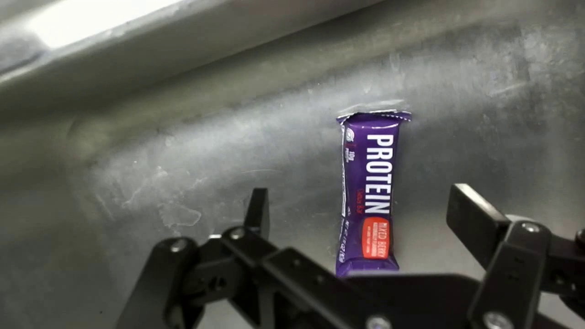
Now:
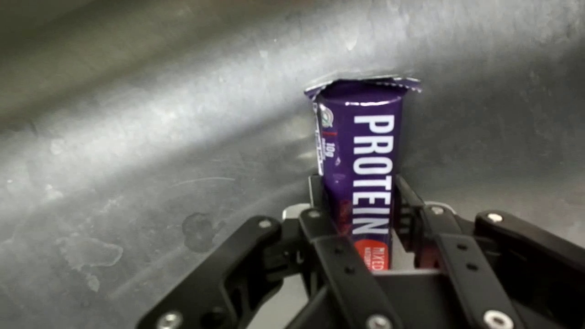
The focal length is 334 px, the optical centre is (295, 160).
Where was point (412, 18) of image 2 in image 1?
[406, 75]
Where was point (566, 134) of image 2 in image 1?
[508, 157]
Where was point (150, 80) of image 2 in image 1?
[236, 103]
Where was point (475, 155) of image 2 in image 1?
[447, 167]
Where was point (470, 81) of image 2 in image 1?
[443, 118]
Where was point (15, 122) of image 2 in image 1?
[146, 123]
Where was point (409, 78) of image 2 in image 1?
[403, 111]
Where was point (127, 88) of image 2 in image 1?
[220, 107]
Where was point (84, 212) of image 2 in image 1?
[179, 186]
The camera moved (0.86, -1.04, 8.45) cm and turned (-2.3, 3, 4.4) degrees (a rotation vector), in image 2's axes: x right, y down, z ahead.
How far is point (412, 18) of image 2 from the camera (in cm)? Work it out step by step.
In image 1: (406, 75)
Lens distortion: small
Without the rotation = (406, 75) rotated by (2.3, -3, -4.4) degrees = (381, 54)
Parallax in y = 54 - 18 = 36 px
Pixels from centre = 54 - 160 = -106 px
Depth = (focal length * move down - pixels from centre * move ahead) / parallax = (334 * (-1.04) - (-106) * 8.45) / 36 = (-347.36 - (-895.7)) / 36 = 548.34 / 36 = 15.2 cm
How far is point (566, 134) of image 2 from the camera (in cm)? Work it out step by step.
In image 1: (508, 157)
Lens distortion: small
Without the rotation = (508, 157) rotated by (2.3, -3, -4.4) degrees = (483, 129)
Parallax in x = 483 - 566 = -83 px
Pixels from centre = 483 - 295 = 188 px
Depth = (focal length * move right - pixels from centre * move ahead) / parallax = (334 * 0.86 - 188 * 8.45) / (-83) = (287.24 - 1588.6) / (-83) = -1301.36 / (-83) = 15.7 cm
